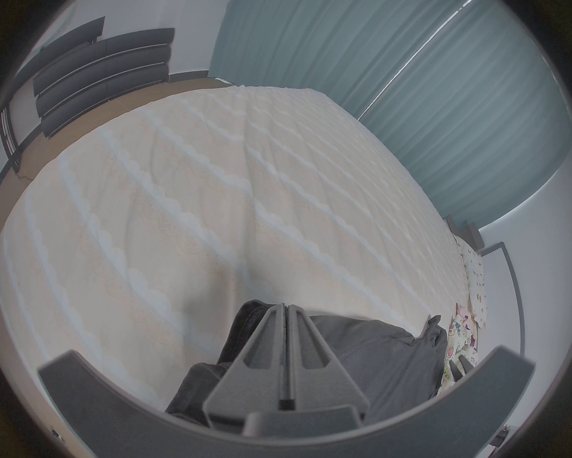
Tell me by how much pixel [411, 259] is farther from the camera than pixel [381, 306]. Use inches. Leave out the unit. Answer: 4.3
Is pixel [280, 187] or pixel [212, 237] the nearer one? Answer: pixel [212, 237]
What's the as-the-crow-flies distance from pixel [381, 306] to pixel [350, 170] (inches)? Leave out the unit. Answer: 12.0
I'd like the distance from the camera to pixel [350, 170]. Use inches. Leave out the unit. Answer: 13.7
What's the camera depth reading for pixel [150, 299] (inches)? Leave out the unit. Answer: 3.9
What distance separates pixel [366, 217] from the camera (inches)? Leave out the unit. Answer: 11.2
